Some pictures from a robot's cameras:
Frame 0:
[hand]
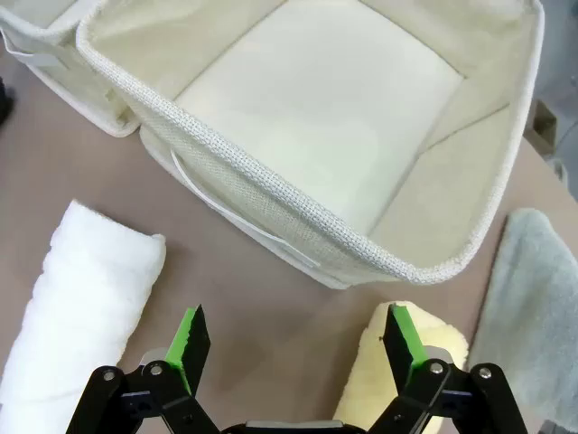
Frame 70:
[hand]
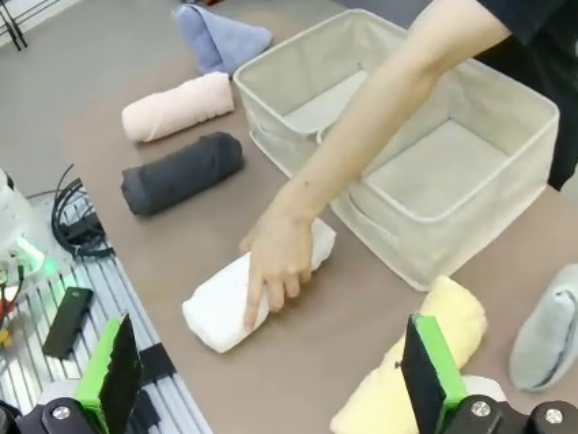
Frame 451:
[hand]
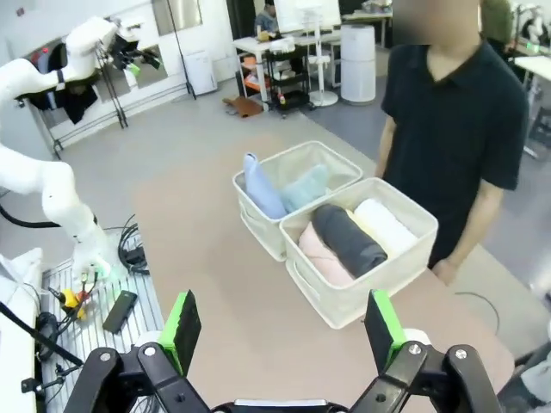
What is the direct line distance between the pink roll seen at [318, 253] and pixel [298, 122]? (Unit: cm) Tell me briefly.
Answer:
roughly 259 cm
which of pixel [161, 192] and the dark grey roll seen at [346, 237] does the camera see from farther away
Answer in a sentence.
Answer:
Pixel [161, 192] is farther.
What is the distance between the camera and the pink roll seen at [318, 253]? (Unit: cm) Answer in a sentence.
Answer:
The depth is 68 cm.
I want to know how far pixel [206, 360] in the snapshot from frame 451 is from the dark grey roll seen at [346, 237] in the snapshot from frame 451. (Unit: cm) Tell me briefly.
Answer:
About 39 cm, straight-line.
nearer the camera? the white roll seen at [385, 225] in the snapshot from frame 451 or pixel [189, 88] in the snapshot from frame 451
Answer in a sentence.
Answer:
The white roll seen at [385, 225] in the snapshot from frame 451 is the nearer one.
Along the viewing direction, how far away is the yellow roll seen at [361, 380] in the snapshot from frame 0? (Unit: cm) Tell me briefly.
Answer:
About 20 cm from the camera.
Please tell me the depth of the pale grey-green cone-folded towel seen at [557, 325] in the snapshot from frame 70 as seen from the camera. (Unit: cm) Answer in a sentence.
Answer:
Its depth is about 41 cm.
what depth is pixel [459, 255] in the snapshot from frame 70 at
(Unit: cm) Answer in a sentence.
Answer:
Its depth is about 62 cm.
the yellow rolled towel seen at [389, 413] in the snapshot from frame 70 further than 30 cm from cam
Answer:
Yes.
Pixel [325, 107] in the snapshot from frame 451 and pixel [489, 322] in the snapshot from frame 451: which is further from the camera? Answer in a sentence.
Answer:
Pixel [325, 107] in the snapshot from frame 451 lies farther out.
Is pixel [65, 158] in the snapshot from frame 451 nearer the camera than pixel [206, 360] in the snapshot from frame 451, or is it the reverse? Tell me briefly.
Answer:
Looks like pixel [206, 360] in the snapshot from frame 451.
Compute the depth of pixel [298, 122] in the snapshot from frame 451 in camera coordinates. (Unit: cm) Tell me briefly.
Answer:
About 307 cm.
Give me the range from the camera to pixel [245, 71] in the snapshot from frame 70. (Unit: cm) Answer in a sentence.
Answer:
I'd say 79 cm.
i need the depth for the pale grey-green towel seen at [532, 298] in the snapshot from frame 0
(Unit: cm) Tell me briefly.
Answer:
Around 21 cm.
